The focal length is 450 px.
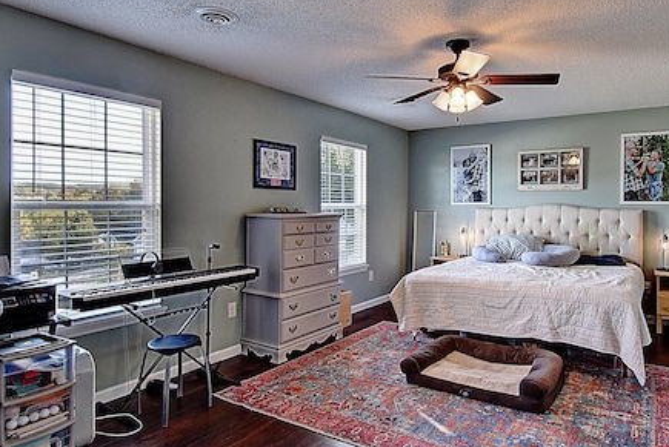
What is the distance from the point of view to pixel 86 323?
3253 mm

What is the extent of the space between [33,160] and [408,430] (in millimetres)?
2852

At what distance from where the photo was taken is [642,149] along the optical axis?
15.9 feet

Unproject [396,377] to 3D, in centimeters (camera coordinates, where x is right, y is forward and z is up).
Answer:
(50, 355, -121)

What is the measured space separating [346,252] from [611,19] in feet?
12.9

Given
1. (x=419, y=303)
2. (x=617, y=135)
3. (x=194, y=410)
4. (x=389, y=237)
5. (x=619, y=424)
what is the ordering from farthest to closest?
(x=389, y=237)
(x=617, y=135)
(x=419, y=303)
(x=194, y=410)
(x=619, y=424)

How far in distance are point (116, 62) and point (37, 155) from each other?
0.85 meters

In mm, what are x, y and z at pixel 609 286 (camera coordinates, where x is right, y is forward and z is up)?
(2228, 3388, -510)

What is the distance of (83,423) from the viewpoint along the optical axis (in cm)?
274

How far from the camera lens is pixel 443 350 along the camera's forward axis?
3.73 m

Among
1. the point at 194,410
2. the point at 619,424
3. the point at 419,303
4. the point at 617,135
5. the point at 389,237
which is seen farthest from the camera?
the point at 389,237

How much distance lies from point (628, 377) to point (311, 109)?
3.95 metres

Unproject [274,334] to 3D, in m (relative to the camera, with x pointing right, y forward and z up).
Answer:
(-0.50, 4.09, -0.97)

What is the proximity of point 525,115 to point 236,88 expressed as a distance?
3.52m

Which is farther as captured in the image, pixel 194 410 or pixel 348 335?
pixel 348 335

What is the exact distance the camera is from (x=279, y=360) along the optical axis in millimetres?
4024

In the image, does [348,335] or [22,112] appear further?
[348,335]

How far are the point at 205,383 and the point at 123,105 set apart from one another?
7.16ft

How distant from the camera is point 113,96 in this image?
3.39m

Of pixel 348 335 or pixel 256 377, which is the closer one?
pixel 256 377

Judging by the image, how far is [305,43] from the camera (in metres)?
3.26

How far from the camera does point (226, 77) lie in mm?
4155

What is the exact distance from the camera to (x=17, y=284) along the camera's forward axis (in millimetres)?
2614
